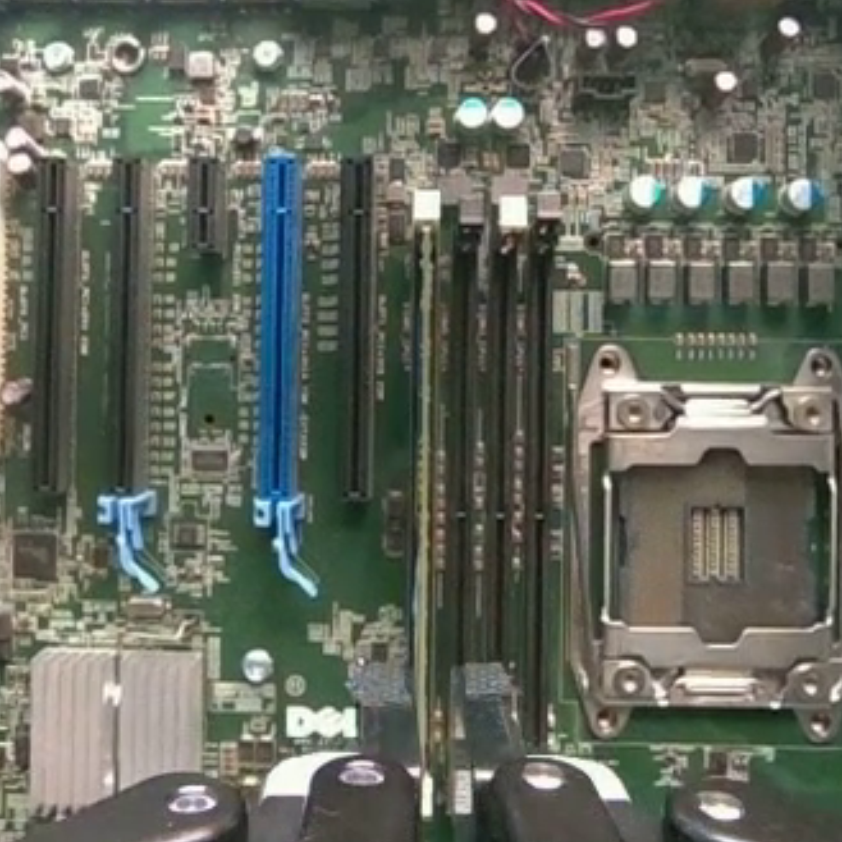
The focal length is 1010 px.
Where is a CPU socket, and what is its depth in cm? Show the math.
Location: (717, 543)
Opposite edges: (715, 706), (719, 383)
Size in the image = sqrt((719 - 715)^2 + (706 - 383)^2) = 323 px
True size: about 8.5 cm
Depth = focal length * true size / size in the image = 1010 * 8.5 / 323 = 26.6 cm
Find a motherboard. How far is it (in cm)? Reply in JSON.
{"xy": [426, 339], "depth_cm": 27.2}
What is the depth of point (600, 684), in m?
0.268
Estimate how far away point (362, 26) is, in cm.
28.1
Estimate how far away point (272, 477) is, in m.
0.268
